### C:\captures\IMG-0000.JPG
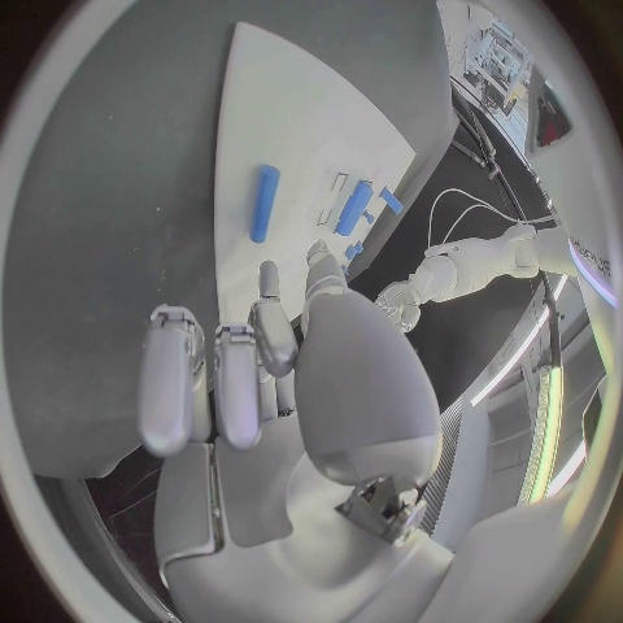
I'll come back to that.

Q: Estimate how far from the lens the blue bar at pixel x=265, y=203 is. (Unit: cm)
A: 11.3 cm.
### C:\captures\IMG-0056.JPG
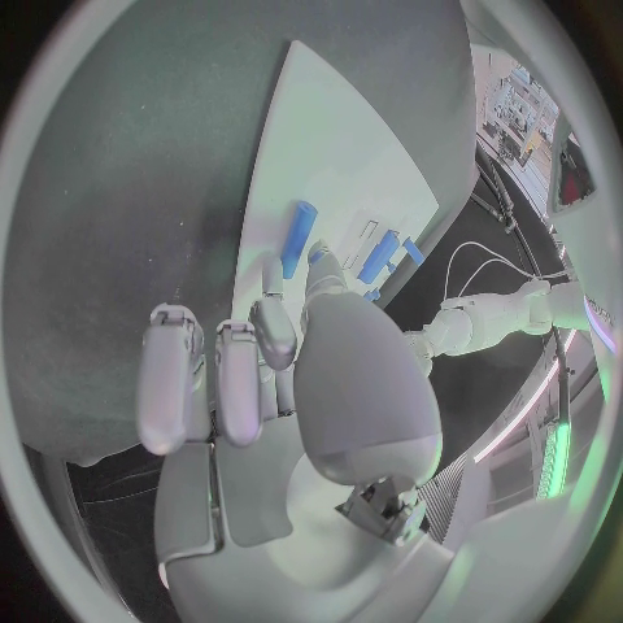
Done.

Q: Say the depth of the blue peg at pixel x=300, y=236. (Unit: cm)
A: 11.1 cm.
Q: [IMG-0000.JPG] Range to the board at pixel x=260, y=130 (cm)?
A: 8.4 cm.
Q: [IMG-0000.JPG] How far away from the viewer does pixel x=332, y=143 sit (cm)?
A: 13.0 cm.
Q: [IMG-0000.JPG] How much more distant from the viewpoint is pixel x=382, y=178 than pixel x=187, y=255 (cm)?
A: 12.7 cm.
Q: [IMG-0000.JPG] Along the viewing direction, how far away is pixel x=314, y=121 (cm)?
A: 10.2 cm.
